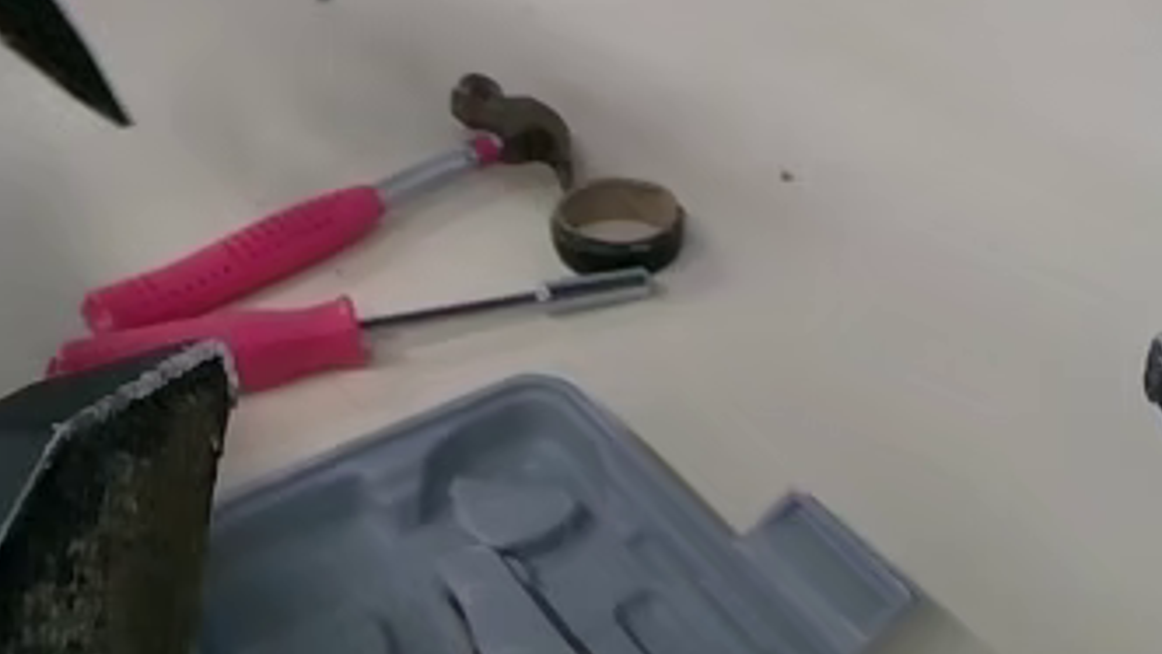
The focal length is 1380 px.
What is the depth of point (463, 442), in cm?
33.3
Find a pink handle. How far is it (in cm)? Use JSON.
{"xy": [306, 232], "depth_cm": 42.6}
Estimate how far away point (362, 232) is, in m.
0.435
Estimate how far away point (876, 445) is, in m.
0.343
